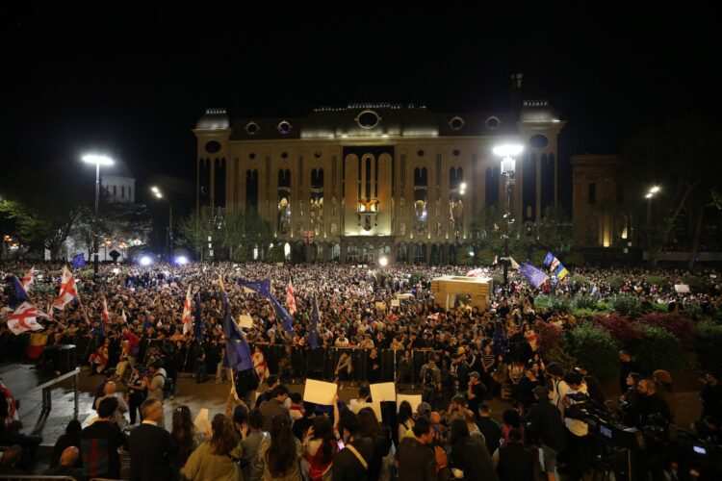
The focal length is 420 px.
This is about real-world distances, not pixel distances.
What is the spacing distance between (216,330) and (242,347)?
531 centimetres

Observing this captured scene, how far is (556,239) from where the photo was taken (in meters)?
48.8

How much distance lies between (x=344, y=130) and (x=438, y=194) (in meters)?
15.4

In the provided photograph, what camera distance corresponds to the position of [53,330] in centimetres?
1223

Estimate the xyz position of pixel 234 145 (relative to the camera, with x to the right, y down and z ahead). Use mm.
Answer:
(-17885, -13397, 60000)

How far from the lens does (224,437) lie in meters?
4.00

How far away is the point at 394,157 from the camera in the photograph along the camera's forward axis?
2239 inches

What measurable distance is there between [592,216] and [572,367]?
4861cm

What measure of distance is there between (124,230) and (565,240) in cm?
5283

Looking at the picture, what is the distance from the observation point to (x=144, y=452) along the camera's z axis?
165 inches

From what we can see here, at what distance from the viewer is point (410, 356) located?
11297 millimetres

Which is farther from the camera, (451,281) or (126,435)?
(451,281)

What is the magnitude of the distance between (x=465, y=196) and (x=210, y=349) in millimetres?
48335

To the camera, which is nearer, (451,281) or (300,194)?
(451,281)

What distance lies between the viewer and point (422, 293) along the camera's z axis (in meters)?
23.3

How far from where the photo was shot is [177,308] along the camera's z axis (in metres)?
16.4

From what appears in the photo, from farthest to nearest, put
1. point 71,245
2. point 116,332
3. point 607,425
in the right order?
point 71,245 → point 116,332 → point 607,425

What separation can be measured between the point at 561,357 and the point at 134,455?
9.40 metres

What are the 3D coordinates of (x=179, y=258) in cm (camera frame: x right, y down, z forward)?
(-1869, 183, 4375)

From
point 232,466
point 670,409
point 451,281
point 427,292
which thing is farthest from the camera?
point 427,292

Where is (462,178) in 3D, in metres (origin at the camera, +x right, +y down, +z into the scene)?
(13.50, -8.25, 56.44)

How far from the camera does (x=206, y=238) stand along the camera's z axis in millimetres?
54188

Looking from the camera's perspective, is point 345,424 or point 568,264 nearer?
point 345,424
